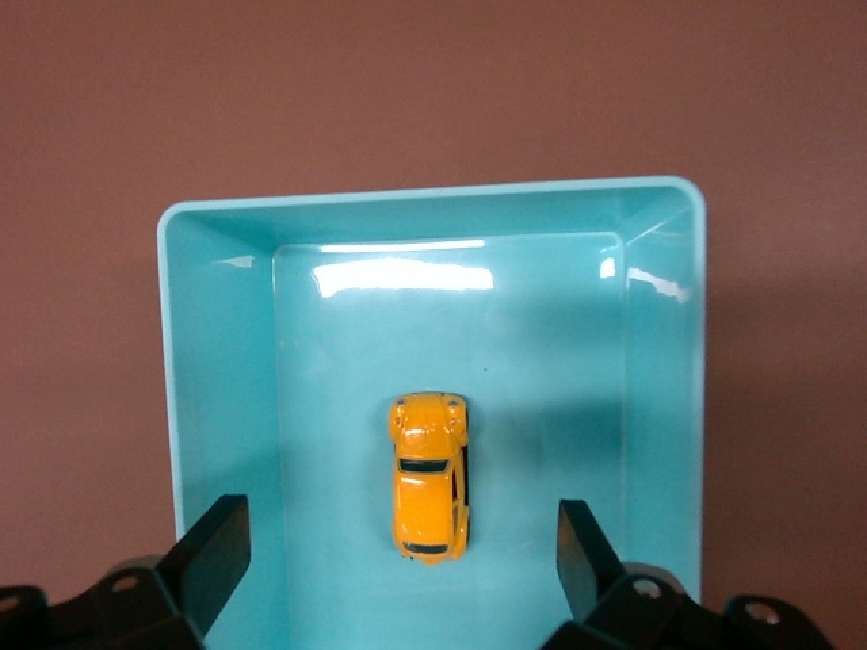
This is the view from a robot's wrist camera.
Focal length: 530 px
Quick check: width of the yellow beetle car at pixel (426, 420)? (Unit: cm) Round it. 4 cm
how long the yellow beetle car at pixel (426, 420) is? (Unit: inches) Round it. 4 in
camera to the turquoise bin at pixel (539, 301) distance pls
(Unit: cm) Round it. 32 cm
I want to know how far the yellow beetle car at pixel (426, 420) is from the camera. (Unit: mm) 303 mm
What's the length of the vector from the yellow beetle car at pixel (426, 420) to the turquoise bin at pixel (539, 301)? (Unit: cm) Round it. 10 cm
